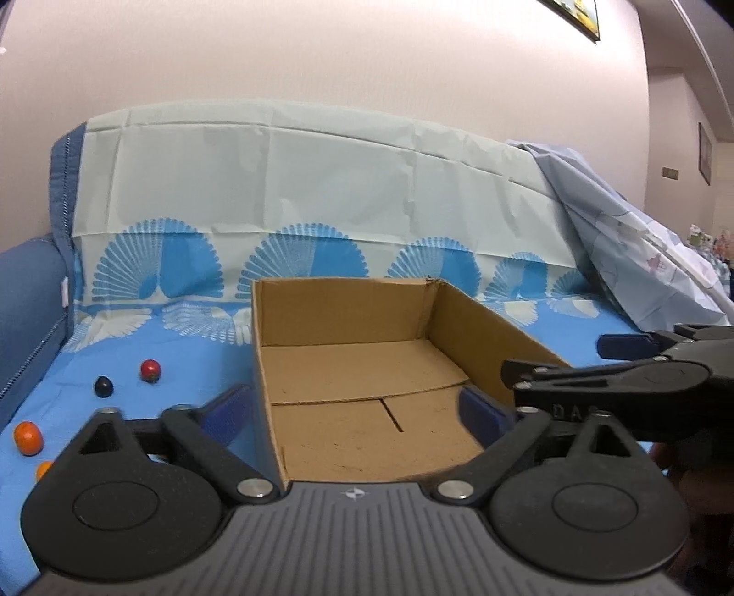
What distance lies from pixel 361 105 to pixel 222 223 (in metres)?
0.48

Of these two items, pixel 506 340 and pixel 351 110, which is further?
pixel 351 110

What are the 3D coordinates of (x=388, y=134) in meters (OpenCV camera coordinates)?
(0.070, -0.390, 0.696)

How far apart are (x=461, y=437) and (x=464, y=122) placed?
0.91m

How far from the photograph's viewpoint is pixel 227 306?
25.07 inches

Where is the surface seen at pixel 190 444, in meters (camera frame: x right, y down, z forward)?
(-0.042, 0.034, 0.073)

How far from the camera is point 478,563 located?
0.04m

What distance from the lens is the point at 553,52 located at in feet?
2.95

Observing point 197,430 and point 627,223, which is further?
point 627,223

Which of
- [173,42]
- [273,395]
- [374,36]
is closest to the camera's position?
[273,395]

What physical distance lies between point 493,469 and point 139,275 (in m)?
0.67

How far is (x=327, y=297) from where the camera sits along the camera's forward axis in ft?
1.57

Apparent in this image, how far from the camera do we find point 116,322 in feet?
1.75

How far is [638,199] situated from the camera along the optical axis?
1.35 m

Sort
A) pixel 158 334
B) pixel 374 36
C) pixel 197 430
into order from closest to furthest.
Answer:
1. pixel 197 430
2. pixel 158 334
3. pixel 374 36

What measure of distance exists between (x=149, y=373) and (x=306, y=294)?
0.816 ft

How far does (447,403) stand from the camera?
1.321ft

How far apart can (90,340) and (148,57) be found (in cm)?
68.0

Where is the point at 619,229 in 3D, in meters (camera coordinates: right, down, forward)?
(0.787, -0.235, 0.789)

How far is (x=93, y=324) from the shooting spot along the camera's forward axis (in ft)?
1.69

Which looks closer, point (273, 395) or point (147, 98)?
point (273, 395)

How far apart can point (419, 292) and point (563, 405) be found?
399mm

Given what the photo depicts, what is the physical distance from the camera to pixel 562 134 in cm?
102.7
